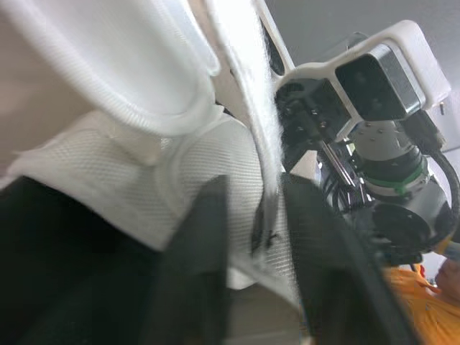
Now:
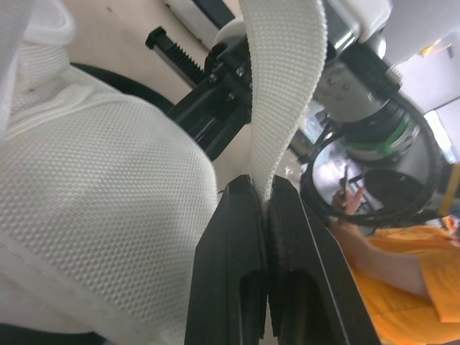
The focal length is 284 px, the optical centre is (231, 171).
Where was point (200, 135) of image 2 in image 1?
hidden
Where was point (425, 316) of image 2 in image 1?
out of view
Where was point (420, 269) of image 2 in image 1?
hidden
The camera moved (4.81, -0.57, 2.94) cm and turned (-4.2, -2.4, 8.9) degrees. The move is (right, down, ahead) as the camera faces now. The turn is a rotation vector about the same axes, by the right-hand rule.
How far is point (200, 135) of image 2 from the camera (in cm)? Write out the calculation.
In image 1: hidden, so can't triangulate
Depth by eye ≈ 14.6 cm
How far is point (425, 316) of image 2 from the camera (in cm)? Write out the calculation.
In image 1: out of view, so can't triangulate
Depth by eye ≈ 77.0 cm
